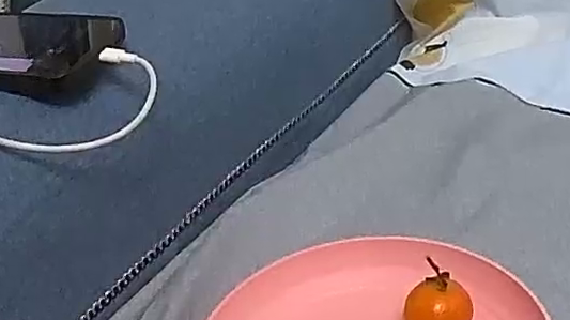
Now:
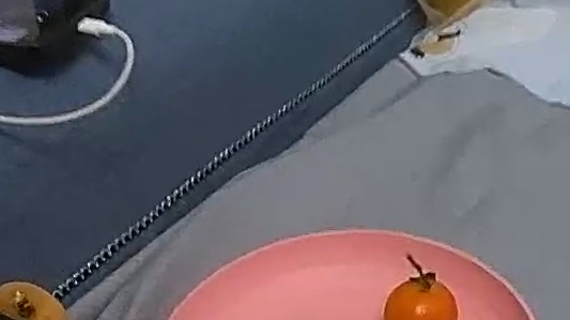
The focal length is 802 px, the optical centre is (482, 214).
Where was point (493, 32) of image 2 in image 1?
[479, 42]
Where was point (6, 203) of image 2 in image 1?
[42, 228]
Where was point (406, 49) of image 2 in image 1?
[397, 62]
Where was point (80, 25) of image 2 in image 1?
[101, 54]
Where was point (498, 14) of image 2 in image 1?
[482, 24]
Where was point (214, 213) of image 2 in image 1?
[232, 228]
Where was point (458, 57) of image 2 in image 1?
[448, 67]
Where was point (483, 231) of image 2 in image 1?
[488, 232]
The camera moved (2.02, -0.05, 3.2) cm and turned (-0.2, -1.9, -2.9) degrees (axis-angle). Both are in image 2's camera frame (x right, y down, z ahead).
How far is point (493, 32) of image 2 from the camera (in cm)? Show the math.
In image 1: (479, 42)
Lens distortion: small
With the camera's turn undone = (479, 42) rotated by (0.2, 1.9, 2.9) degrees = (514, 40)
Disparity in x = 514 - 493 = 21 px
Pixels from centre = 514 - 482 = 32 px
Depth = (focal length * move right - pixels from centre * move ahead) / disparity = (802 * 2.02 - 32 * 3.2) / 21 = (1620.04 - 102.4) / 21 = 1517.64 / 21 = 72.3 cm
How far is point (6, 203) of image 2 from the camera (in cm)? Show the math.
In image 1: (42, 228)
Lens distortion: too large to triangulate
Estimated depth: about 35.6 cm
